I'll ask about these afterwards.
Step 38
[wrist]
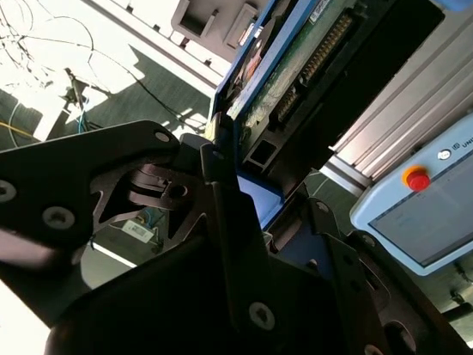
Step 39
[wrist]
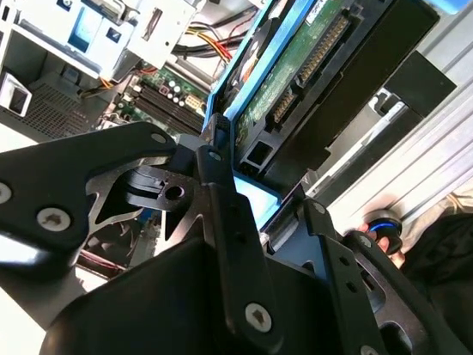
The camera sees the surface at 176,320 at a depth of six centimetres.
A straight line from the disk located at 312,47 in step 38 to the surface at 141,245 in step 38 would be one hundred seventy-five centimetres long.
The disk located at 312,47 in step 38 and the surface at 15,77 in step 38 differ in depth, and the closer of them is the disk located at 312,47 in step 38.
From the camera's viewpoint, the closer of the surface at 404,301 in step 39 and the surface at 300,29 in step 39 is the surface at 404,301 in step 39.
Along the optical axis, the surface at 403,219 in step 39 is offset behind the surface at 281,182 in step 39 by forty-six centimetres.
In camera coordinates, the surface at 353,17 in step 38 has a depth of ten centimetres.
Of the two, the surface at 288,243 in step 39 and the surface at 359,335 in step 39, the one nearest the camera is the surface at 359,335 in step 39.
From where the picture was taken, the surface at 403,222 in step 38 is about fifty-seven centimetres away.
